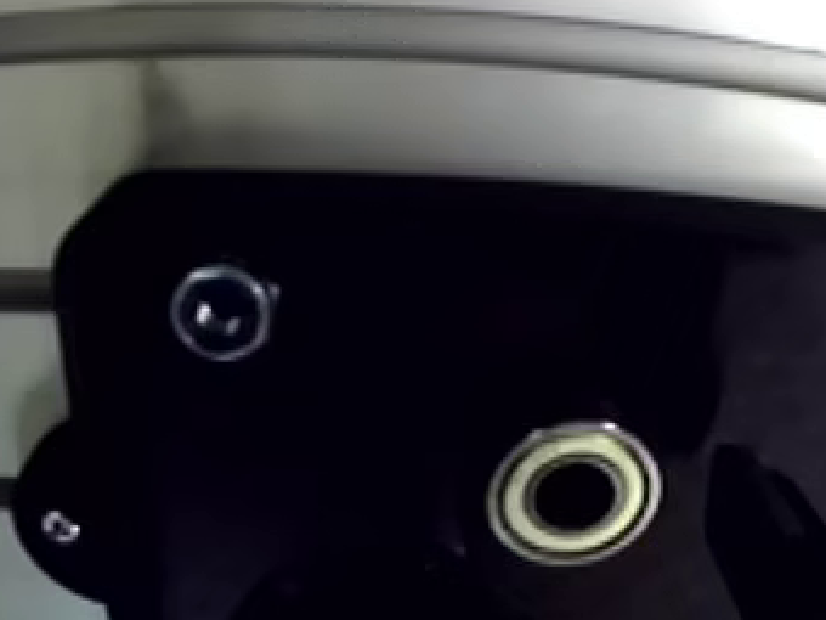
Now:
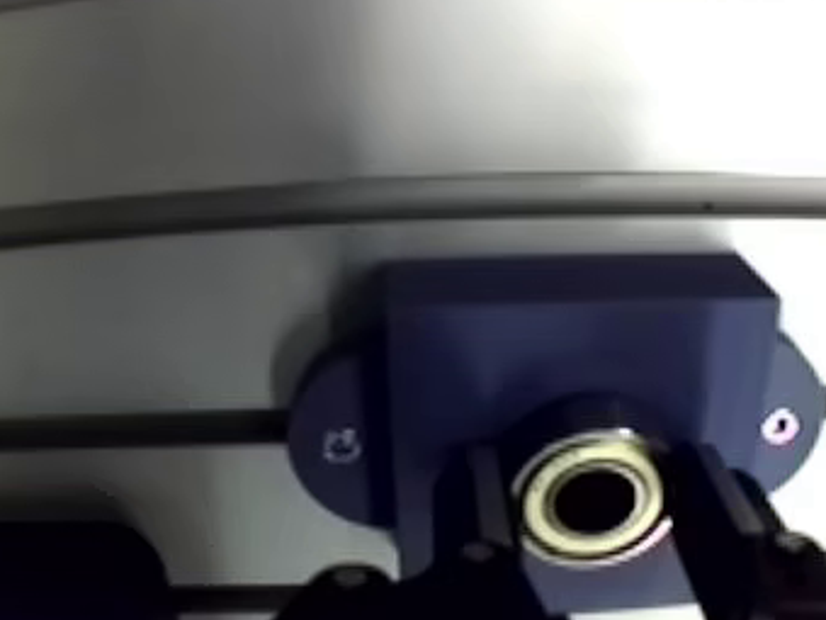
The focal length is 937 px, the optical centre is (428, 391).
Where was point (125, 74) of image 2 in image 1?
out of view
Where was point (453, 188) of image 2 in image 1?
out of view
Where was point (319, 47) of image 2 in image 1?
out of view
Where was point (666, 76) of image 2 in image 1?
out of view
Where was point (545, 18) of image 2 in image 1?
out of view
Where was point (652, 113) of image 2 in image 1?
out of view
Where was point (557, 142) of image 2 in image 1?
out of view
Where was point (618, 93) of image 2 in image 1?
out of view
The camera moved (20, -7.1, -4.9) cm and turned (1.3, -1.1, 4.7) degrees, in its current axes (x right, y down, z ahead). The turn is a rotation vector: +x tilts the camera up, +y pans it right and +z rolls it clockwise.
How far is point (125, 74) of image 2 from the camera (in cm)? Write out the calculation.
Match in image 1: out of view, so can't triangulate
Depth by eye ≈ 16.5 cm
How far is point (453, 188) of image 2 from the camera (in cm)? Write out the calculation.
Match in image 1: out of view, so can't triangulate
Depth by eye ≈ 18.5 cm
